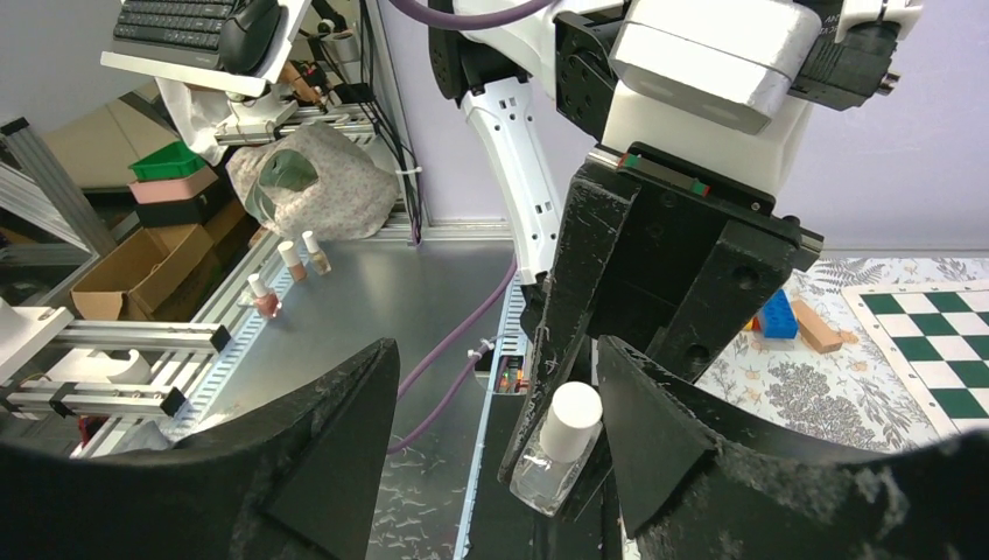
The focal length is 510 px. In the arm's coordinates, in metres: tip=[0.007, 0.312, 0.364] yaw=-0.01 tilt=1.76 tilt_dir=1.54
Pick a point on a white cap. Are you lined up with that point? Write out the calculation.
White cap: pixel (568, 428)
Going straight down, the gripper lands at: (516, 457)
Gap right in the picture: about 0.019 m
Gap up in the picture: about -0.014 m (measured in the arm's xy plane; from this camera angle, the point appears above the landing spot)
Picture right, in the arm's axes = (cos(yaw), sin(yaw)) = (cos(-0.01), sin(-0.01)) = (1.000, -0.010)
Picture up, in the arm's axes = (-sin(yaw), cos(yaw)) = (0.010, 1.000)
Move = gap right * picture right + gap up * picture up = 0.019 * (1.000, -0.010) + (-0.014) * (0.010, 1.000) = (0.019, -0.014) m
Goal = tip + move = (0.007, 0.312) + (0.019, -0.014) = (0.026, 0.298) m
Distance to move = sqrt(0.019^2 + (-0.014)^2) = 0.024 m
Lined up (within 0.02 m)? 0.024 >= 0.02, so no
